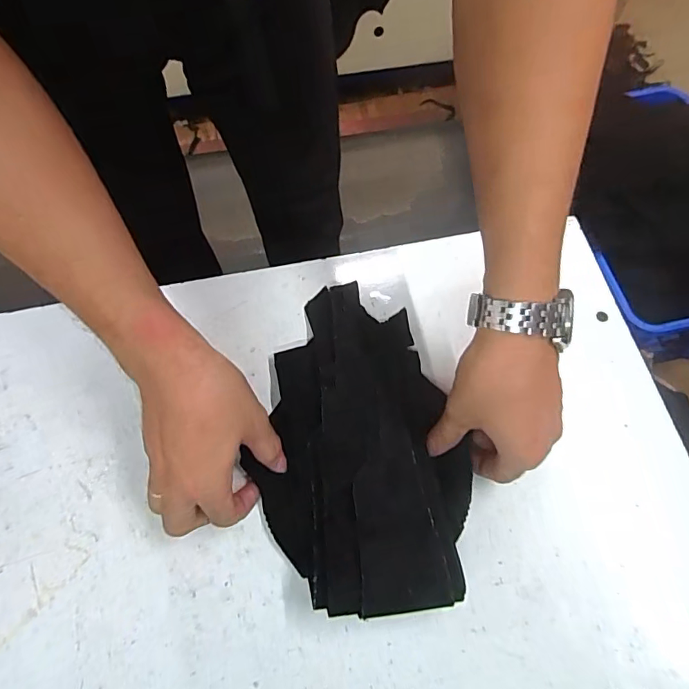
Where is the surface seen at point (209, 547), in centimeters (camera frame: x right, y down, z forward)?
(-10.6, 16.0, 37.5)

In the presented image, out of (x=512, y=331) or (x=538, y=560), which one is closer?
(x=512, y=331)

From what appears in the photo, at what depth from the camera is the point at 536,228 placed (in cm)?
28.5

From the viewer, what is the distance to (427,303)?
0.46 meters

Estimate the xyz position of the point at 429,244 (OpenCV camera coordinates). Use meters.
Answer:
(0.086, -0.102, 0.487)

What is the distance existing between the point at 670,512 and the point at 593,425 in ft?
0.27

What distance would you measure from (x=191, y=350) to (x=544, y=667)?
0.33 m

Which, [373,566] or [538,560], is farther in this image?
[538,560]

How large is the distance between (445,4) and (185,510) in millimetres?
1472

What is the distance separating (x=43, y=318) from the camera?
445 millimetres

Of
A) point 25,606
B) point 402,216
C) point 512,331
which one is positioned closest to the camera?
point 512,331

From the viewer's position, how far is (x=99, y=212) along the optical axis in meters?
0.31

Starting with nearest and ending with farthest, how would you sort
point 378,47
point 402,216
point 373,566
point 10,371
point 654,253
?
1. point 373,566
2. point 10,371
3. point 654,253
4. point 402,216
5. point 378,47

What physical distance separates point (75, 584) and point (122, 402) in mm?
144

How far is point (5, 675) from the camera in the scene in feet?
1.14

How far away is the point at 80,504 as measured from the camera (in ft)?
1.28

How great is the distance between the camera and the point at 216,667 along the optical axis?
343mm

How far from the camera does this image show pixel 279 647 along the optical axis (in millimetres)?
347

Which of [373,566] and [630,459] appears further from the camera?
[630,459]

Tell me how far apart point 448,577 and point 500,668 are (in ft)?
0.27

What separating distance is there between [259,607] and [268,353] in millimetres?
205

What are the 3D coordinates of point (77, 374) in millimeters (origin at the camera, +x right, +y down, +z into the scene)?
(-240, 27, 430)

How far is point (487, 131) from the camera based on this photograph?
29.6 centimetres
